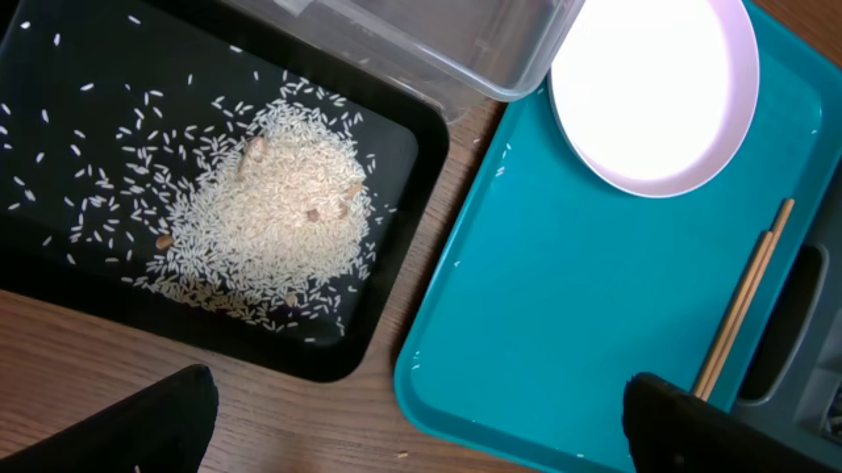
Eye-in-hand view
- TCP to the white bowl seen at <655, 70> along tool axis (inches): 11.7
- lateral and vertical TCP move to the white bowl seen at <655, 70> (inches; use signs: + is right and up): [+7.4, +1.7]
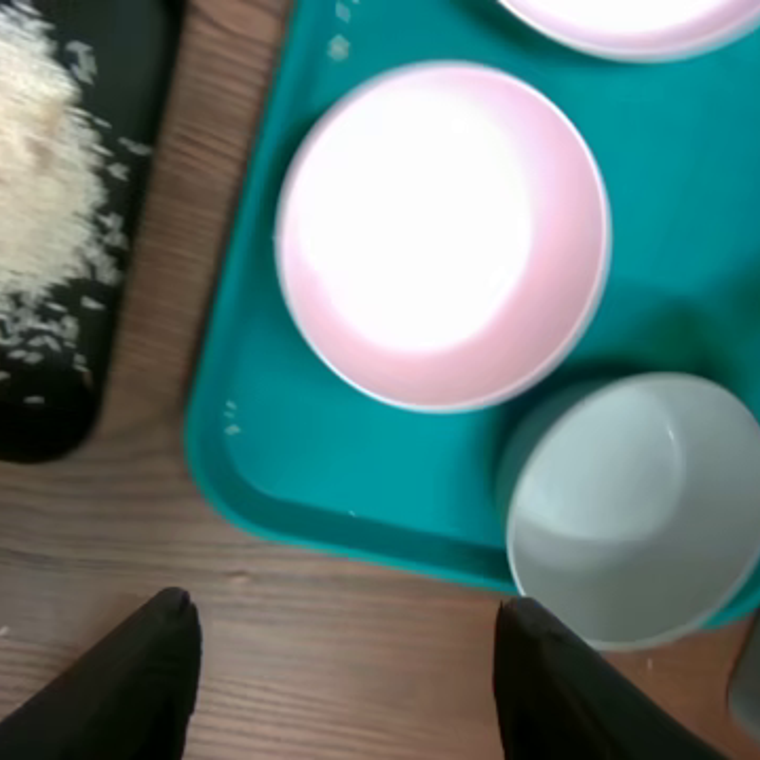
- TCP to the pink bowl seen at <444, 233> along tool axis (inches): 8.1
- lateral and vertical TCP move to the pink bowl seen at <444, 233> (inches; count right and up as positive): [+1.5, +0.2]
